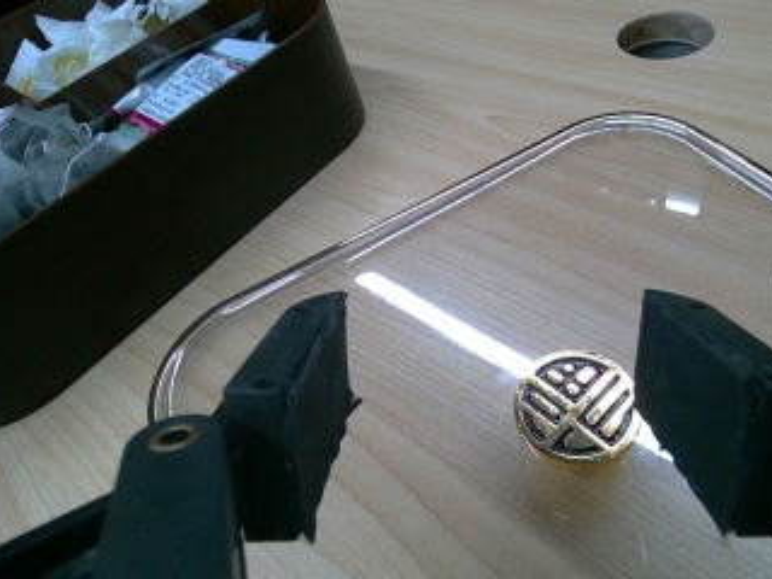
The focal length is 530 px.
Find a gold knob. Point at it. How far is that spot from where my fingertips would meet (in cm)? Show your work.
Where the fingertips would meet: pixel (488, 329), depth ≈ 11.2 cm
Gold knob: pixel (572, 406), depth ≈ 13.8 cm
Forward = object depth − fingertip depth = 13.8 − 11.2 = 2.6 cm
Right of the fingertips ≈ 2.4 cm
Down from the fingertips ≈ 2.2 cm
Distance = √(forward² + right² + down²) = √(2.6² + 2.4² + 2.2²) = 4.2 cm
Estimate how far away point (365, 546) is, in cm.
15.6
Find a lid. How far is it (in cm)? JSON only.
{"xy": [662, 218], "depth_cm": 21.0}
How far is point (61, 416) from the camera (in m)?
0.21
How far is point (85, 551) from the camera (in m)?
0.06
